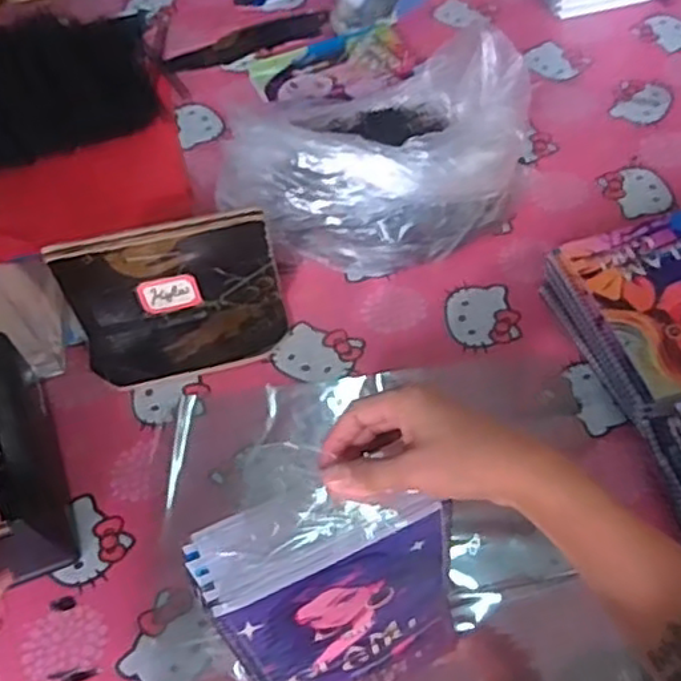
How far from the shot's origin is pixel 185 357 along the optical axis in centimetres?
80.5

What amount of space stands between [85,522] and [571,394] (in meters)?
0.462

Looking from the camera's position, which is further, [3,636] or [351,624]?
[3,636]

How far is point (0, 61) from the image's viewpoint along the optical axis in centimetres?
107.5

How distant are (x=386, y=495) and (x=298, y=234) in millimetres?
452

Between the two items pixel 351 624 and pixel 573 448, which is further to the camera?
pixel 573 448

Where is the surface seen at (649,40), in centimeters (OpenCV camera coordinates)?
(42.4, -40.3, 108.2)

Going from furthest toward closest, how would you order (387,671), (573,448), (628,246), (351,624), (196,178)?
(196,178) → (628,246) → (573,448) → (387,671) → (351,624)

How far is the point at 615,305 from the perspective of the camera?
0.741m

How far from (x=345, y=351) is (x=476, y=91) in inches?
12.04

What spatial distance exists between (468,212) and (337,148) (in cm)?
15.8

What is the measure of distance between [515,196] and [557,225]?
0.064 m

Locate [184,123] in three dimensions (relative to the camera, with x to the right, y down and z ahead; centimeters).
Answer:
(-19.2, -26.9, 104.5)

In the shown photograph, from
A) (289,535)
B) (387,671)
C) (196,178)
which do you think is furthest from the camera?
(196,178)

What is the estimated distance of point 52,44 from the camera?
1099 millimetres

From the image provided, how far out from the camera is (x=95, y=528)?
696mm

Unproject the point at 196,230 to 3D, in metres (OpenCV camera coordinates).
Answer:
(-0.131, -0.098, 0.757)

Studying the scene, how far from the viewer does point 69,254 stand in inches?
28.97

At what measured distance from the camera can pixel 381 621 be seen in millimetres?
542

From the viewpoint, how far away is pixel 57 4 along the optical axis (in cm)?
120.8

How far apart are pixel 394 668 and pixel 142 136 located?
2.362 ft

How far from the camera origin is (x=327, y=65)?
1.066 meters

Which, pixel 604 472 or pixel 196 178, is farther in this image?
pixel 196 178
